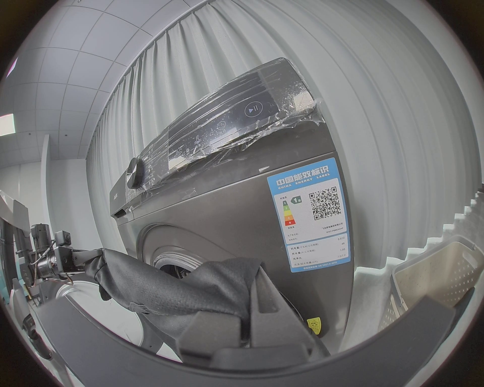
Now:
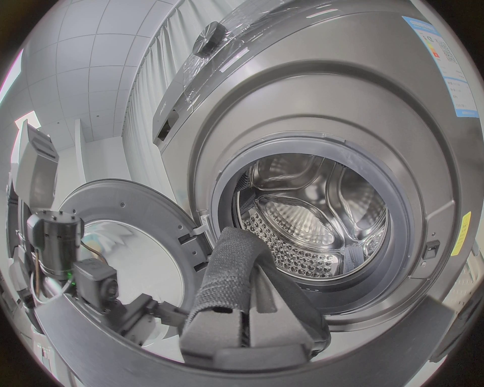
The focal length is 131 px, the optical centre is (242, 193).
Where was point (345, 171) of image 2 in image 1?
hidden
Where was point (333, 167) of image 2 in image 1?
hidden
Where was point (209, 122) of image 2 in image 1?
[144, 231]
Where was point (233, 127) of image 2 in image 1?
[157, 240]
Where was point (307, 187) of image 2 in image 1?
hidden
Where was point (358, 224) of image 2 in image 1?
hidden
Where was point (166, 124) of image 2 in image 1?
[119, 212]
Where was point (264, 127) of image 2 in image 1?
[172, 248]
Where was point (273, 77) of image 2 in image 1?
[170, 226]
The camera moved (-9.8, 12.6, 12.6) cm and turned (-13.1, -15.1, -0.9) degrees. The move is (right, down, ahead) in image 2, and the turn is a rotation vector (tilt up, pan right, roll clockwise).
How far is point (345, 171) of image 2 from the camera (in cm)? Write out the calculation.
Match in image 1: hidden, so can't triangulate
Estimated depth ≈ 32.1 cm
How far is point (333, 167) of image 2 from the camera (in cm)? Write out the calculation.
Match in image 1: hidden, so can't triangulate
Estimated depth ≈ 33.5 cm
